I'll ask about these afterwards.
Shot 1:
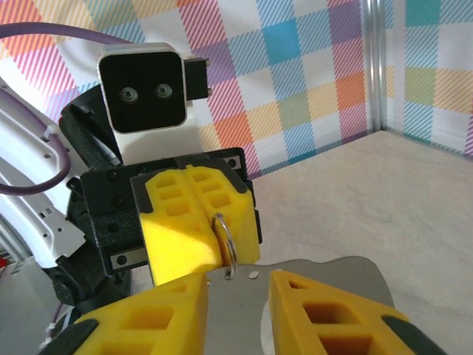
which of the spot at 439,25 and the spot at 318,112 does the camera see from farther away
the spot at 318,112
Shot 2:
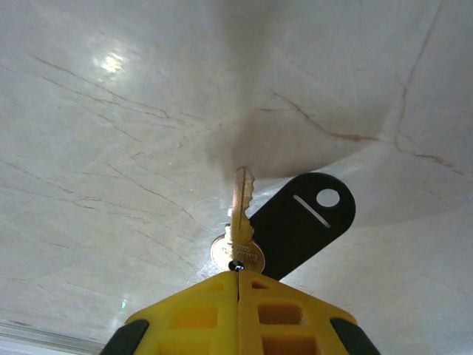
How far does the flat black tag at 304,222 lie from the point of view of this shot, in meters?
around 0.093 meters
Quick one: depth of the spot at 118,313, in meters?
around 0.173 meters
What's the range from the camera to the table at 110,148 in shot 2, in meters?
around 0.080 meters
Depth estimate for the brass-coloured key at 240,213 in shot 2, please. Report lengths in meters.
around 0.090 meters
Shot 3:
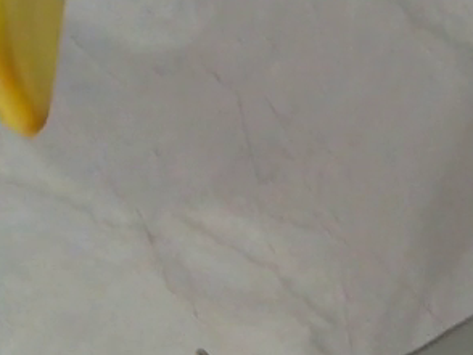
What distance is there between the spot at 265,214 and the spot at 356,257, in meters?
around 0.054 meters
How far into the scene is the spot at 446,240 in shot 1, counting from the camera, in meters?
around 0.438 meters
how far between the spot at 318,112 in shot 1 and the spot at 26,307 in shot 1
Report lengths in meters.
around 0.810 meters
